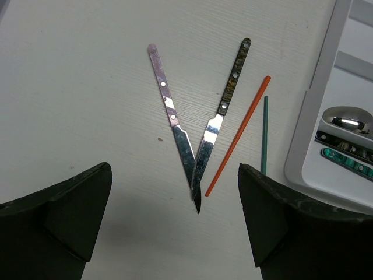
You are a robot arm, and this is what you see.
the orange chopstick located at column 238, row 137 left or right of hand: right
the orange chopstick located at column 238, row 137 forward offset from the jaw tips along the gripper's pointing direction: 0.123 m
